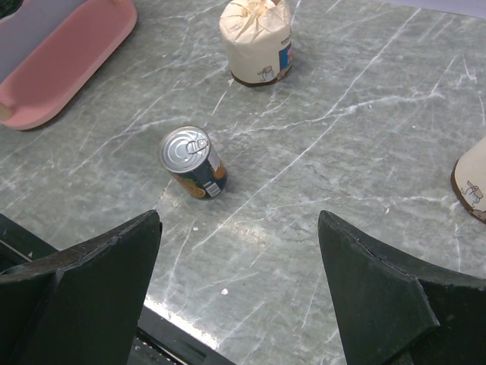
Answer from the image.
Going 10 centimetres along the direction the fingers point: short of the tin can still? Return a boolean.
Answer: True
Please report the left/right offset of the cream-wrapped roll located at (254, 26) from the gripper.
Answer: 1.0 centimetres right
Do you need to move left to be aligned with the tin can? Return a boolean.
Answer: True
Along the approach direction, how far is the cream-wrapped roll located at (254, 26) past the fingertips?
Answer: 39.7 centimetres
